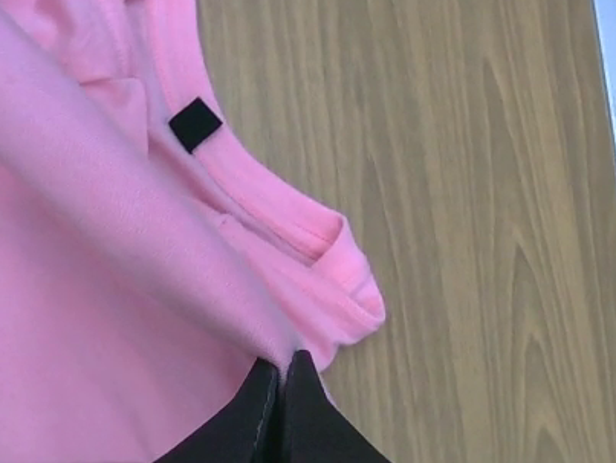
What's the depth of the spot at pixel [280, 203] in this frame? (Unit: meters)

Approximately 0.269 m.

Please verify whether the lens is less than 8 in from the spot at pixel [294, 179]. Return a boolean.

False

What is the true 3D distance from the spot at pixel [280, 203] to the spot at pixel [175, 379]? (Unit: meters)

Approximately 0.092 m.

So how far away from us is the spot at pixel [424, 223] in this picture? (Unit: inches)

Approximately 11.5 in.

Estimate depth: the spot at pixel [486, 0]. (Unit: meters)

Approximately 0.329 m.

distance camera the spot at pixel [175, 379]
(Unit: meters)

Approximately 0.218 m.

